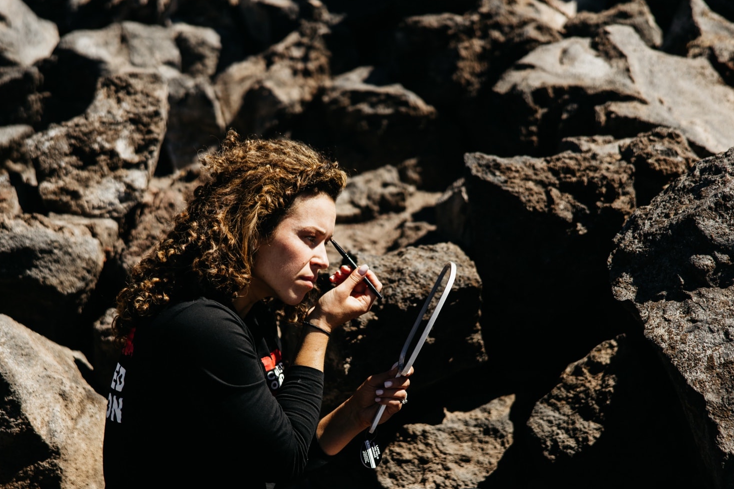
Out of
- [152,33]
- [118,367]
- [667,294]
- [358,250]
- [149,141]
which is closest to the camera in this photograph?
[118,367]

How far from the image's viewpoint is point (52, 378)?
3359mm

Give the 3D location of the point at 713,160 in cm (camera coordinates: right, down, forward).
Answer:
(144, -35, 317)

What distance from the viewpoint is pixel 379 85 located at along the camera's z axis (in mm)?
5602

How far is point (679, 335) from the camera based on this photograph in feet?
9.27

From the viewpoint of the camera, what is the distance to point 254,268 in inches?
97.1

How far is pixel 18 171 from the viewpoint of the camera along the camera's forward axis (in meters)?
4.88

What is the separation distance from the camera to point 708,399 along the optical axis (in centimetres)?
266

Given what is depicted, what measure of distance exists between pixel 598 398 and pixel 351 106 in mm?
2968

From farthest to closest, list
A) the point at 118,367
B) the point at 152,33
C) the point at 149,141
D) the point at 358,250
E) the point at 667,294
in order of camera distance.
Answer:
the point at 152,33 → the point at 149,141 → the point at 358,250 → the point at 667,294 → the point at 118,367

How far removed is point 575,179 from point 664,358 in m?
1.13

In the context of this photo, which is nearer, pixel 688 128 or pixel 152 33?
pixel 688 128

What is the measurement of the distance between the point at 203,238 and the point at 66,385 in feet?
4.98

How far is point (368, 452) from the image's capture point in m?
2.62

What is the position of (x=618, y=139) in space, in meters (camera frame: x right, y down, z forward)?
(1.43, -0.60, 4.32)

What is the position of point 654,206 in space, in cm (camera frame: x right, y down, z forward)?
(121, -16, 321)

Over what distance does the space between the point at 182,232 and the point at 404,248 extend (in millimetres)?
1366

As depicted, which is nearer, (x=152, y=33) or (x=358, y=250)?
(x=358, y=250)

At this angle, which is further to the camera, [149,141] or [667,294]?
[149,141]

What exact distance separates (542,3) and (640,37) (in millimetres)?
932

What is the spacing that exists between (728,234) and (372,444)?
1.61 m

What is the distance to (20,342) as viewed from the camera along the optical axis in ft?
11.0

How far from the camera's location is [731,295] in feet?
9.43
